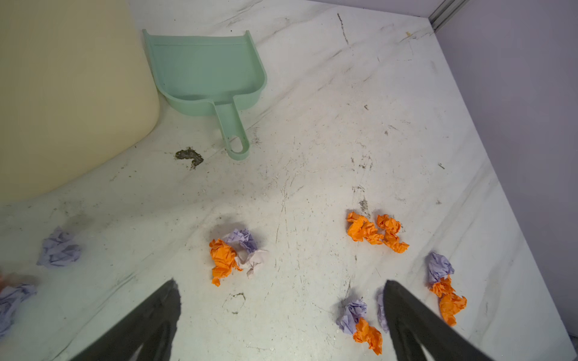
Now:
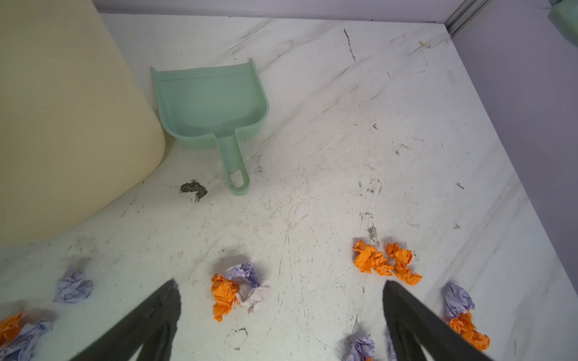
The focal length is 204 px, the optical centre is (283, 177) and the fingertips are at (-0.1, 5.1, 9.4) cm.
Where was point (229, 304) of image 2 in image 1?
[229, 267]
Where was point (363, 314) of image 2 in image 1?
[355, 280]
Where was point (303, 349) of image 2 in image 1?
[299, 313]
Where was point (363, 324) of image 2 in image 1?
[356, 289]
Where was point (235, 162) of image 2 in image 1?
[234, 129]
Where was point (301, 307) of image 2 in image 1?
[298, 273]
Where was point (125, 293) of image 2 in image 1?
[117, 258]
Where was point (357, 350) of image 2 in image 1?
[351, 311]
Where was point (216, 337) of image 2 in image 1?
[213, 302]
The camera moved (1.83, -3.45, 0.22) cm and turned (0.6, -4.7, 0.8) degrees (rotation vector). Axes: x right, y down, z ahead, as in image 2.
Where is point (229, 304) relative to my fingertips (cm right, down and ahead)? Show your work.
Match in image 1: (229, 267)
Lens distortion: small
Corrected for the turn = (229, 267) rotated by (-0.6, 4.7, -0.8) degrees = (248, 269)
Disparity in y = 269 - 304 = -35 px
Pixels from centre = 269 - 177 = 92 px
Depth = (focal length * move down - pixels from centre * move ahead) / disparity = (204 * (-3.45) - 92 * 0.22) / (-35) = (-703.8 - 20.24) / (-35) = -724.04 / (-35) = 20.7 cm
Right of the camera ≈ -5.5 cm
Down from the camera ≈ 12.1 cm
From the fingertips = (right, down, depth) - fingertips = (-5.5, 12.1, 20.7) - (-0.1, 5.1, 9.4) = (-5.4, 7.0, 11.3) cm
Would the fingertips close on that exact spot? no
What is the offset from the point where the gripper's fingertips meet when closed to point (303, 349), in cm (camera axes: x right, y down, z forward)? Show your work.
Match in image 1: (299, 313)
Lens distortion: small
Corrected for the turn = (299, 313) rotated by (-0.6, 4.7, -0.8) degrees = (318, 317)
Disparity in y = 317 - 349 = -32 px
Pixels from centre = 317 - 177 = 140 px
Depth = (focal length * move down - pixels from centre * move ahead) / disparity = (204 * (-3.45) - 140 * 0.22) / (-32) = (-703.8 - 30.8) / (-32) = -734.6 / (-32) = 23.0 cm
Right of the camera ≈ 2.2 cm
Down from the camera ≈ 18.2 cm
From the fingertips = (right, down, depth) - fingertips = (2.2, 18.2, 23.0) - (-0.1, 5.1, 9.4) = (2.3, 13.1, 13.6) cm
Would the fingertips close on that exact spot? no
